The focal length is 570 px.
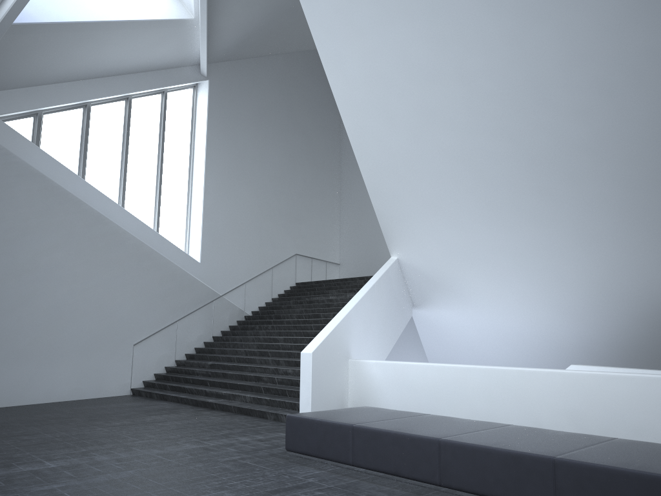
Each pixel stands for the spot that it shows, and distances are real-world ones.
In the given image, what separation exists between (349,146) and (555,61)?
55.8 feet

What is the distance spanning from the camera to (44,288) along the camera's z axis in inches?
508

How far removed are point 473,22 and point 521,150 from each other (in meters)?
2.44

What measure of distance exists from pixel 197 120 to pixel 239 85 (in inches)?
90.4

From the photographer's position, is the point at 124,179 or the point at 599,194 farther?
the point at 124,179

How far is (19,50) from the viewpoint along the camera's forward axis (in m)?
11.6

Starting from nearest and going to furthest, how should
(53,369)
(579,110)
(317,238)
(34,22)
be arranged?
(579,110), (34,22), (53,369), (317,238)

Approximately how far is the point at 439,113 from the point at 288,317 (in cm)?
872

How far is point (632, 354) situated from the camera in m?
12.3

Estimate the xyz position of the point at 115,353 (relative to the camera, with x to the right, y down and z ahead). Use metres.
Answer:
(-5.43, 2.66, 14.44)

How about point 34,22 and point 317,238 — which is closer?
point 34,22

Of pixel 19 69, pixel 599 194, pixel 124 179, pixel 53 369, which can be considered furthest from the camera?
pixel 124 179

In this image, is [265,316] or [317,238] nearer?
[265,316]

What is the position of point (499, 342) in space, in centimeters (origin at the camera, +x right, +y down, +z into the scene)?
(457, 256, 1551)

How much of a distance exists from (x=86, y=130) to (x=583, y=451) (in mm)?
13775

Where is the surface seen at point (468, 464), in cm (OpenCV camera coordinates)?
(127, 198, 526)

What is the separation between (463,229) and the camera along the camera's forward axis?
1283 centimetres

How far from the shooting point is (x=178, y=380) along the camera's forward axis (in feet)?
47.8

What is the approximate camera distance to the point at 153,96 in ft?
55.6

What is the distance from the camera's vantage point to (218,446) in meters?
7.98

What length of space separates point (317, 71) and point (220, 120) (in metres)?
7.22

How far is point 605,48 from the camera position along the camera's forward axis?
782cm

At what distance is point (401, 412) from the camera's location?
7.48 metres
